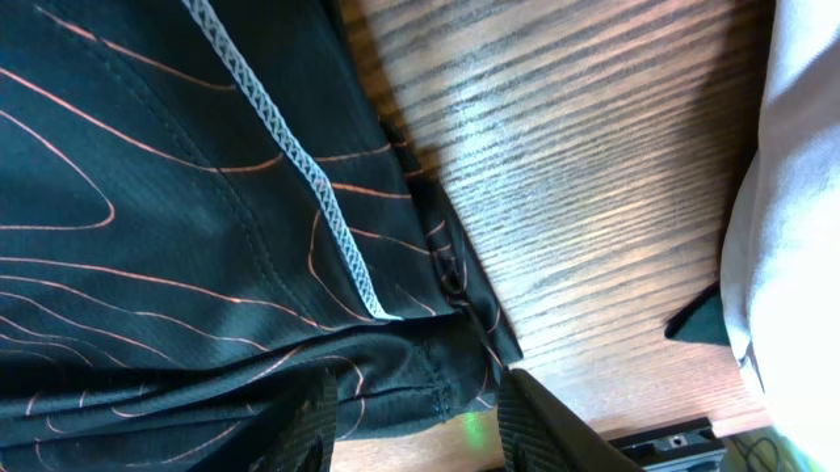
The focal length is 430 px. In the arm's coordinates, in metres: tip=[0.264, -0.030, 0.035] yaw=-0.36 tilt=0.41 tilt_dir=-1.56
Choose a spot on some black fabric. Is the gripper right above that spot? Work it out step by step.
Black fabric: pixel (181, 302)
Where the gripper would land: (400, 290)
Error right in the picture ≈ -0.057 m
Error up in the picture ≈ -0.001 m
Picture right, in the arm's axes = (cos(yaw), sin(yaw)) = (cos(-0.36), sin(-0.36)) = (0.936, -0.352)
Picture up, in the arm's axes = (-sin(yaw), cos(yaw)) = (0.352, 0.936)
Move = error right · picture right + error up · picture up = -0.057 · (0.936, -0.352) + (-0.001) · (0.352, 0.936) = (-0.054, 0.019) m
New position = tip + move = (0.264, -0.030) + (-0.054, 0.019) = (0.210, -0.011) m
Length of the move = √((-0.054)² + 0.019²) = 0.057 m
Lined up (within 0.02 m)? 0.057 ≥ 0.02, so no
